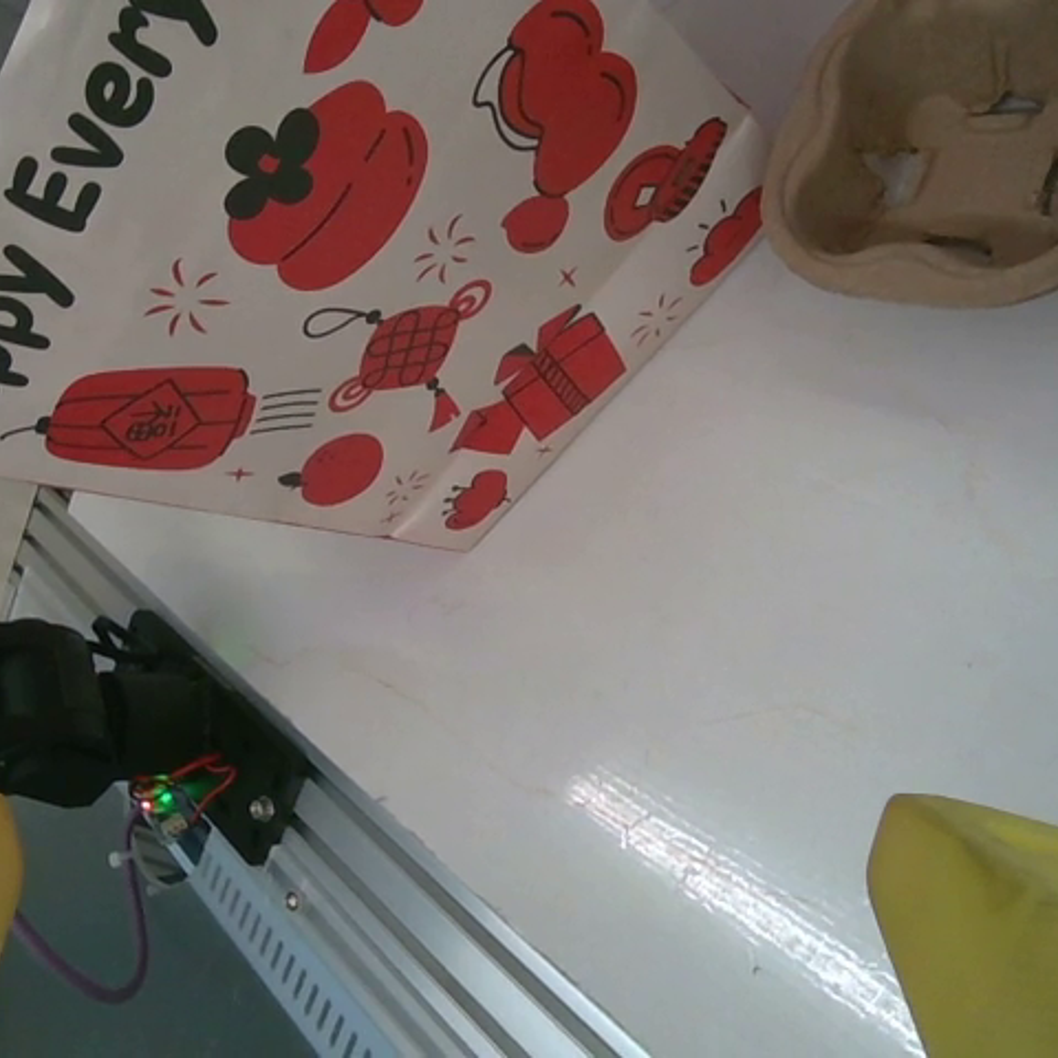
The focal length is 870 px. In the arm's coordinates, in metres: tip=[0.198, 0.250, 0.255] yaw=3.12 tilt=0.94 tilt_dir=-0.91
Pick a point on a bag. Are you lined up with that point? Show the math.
Bag: pixel (320, 263)
Spot straight below the gripper: (937, 758)
Error right in the picture ≈ -0.107 m
Error up in the picture ≈ 0.137 m
Picture right, in the arm's axes = (cos(yaw), sin(yaw)) = (cos(3.12), sin(3.12)) = (-1.000, 0.022)
Picture up, in the arm's axes = (-sin(yaw), cos(yaw)) = (-0.022, -1.000)
Move = error right × picture right + error up × picture up = -0.107 × (-1.000, 0.022) + 0.137 × (-0.022, -1.000) = (0.104, -0.139) m
New position = tip + move = (0.198, 0.250) + (0.104, -0.139) = (0.302, 0.111) m
Length of the move = √(0.104² + (-0.139)²) = 0.174 m
Lined up (within 0.02 m)? 0.174 ≥ 0.02, so no
